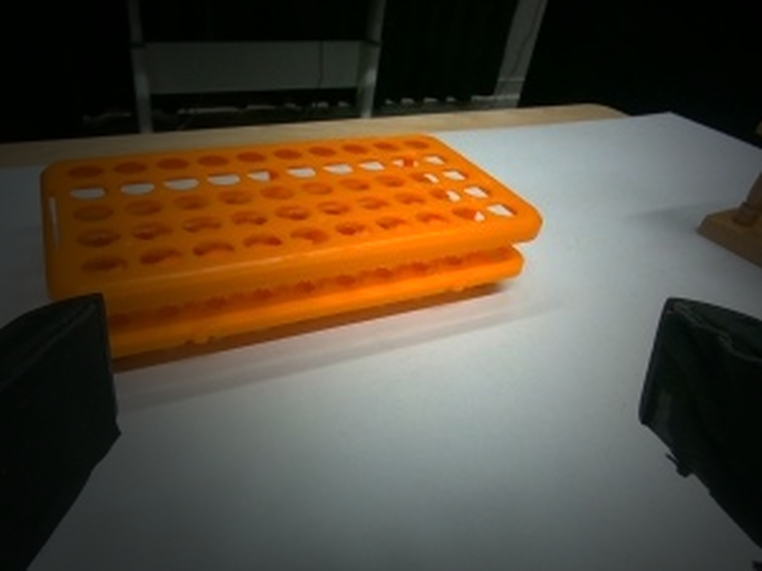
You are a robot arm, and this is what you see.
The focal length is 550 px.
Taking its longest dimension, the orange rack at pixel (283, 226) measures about 0.24 m.
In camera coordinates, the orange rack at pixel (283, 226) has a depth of 0.26 m.
